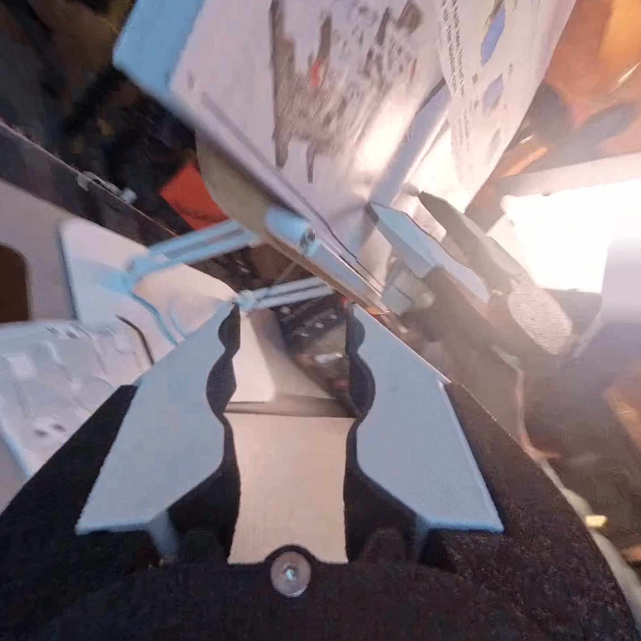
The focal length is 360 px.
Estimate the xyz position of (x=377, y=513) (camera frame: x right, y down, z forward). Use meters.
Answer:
(0.011, 0.038, 0.069)

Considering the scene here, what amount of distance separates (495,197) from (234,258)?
19.30 inches

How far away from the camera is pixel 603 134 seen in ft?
11.804

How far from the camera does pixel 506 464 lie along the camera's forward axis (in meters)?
0.074

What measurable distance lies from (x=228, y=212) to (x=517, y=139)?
3.810ft

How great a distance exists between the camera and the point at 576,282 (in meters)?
0.655

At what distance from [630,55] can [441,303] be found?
4.807 metres

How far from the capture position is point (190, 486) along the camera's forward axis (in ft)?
0.211

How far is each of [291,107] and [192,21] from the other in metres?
0.051

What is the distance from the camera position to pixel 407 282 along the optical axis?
259mm

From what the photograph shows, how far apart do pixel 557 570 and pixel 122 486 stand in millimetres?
76

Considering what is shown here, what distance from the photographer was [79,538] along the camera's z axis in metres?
0.055

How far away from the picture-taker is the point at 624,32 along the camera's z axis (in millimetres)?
3386

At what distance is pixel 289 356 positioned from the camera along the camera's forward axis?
51.1 cm

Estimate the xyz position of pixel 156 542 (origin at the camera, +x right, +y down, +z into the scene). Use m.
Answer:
(-0.028, 0.038, 0.057)

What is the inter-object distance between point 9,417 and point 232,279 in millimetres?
331

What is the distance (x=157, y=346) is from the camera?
0.942ft

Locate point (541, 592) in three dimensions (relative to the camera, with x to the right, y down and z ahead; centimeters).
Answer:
(3.3, 4.1, 5.3)
